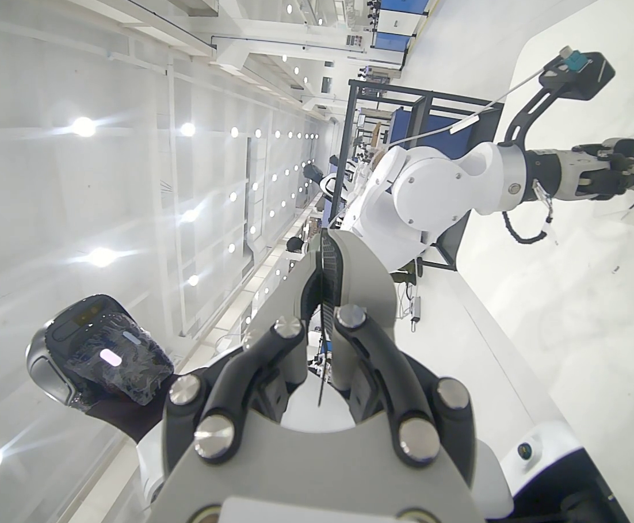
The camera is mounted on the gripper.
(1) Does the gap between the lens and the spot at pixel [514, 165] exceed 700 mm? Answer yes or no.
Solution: no
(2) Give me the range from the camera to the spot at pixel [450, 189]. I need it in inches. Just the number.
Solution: 11.0
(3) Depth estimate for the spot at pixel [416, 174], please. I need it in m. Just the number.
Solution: 0.275
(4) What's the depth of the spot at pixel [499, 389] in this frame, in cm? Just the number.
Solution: 148.1
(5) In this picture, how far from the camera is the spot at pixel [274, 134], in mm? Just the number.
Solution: 6859
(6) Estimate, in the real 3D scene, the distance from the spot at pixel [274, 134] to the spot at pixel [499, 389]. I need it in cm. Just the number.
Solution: 695.2
